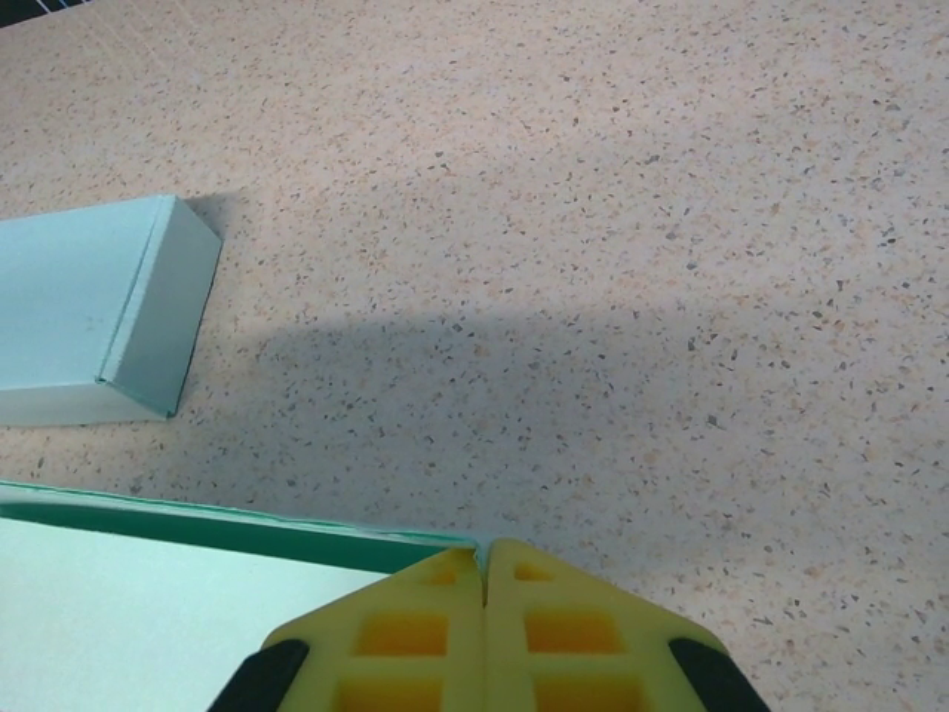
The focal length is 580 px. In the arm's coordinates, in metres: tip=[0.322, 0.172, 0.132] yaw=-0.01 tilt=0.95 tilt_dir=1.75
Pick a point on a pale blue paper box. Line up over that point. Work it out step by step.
Pale blue paper box: pixel (104, 282)
Going straight down, the gripper lands at: (575, 617)
Gap right in the image: about -0.201 m
Gap up in the image: about 0.144 m
Image right, in the arm's axes = (cos(yaw), sin(yaw)) = (cos(-0.01), sin(-0.01)) = (1.000, -0.010)
Image up, in the arm's axes = (-sin(yaw), cos(yaw)) = (0.010, 1.000)
Move = gap right * image right + gap up * image up = -0.201 * (1.000, -0.010) + 0.144 * (0.010, 1.000) = (-0.200, 0.146) m
New position = tip + move = (0.322, 0.172) + (-0.200, 0.146) = (0.122, 0.318) m
Distance to move = sqrt((-0.200)^2 + 0.146^2) = 0.248 m
Lined up to begin with (within 0.02 m)? 0.248 >= 0.02, so no
